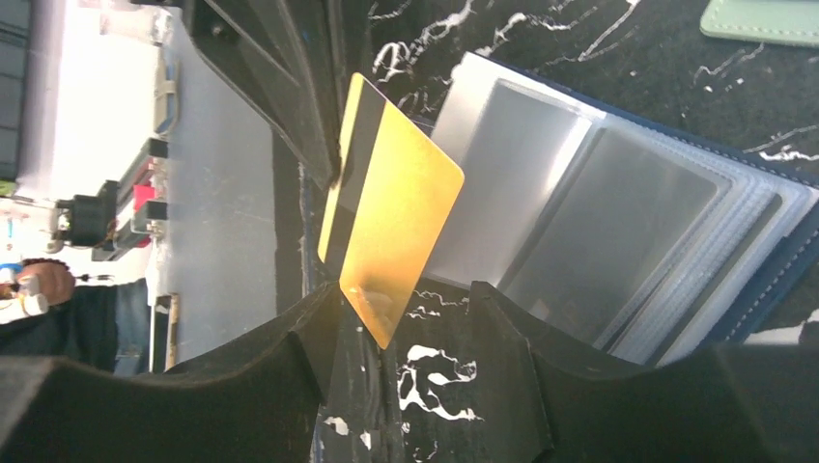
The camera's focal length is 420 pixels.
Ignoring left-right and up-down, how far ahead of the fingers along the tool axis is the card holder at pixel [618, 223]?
1.5 centimeters
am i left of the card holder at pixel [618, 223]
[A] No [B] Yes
[B]
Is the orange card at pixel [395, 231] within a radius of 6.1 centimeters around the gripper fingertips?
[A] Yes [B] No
[A]
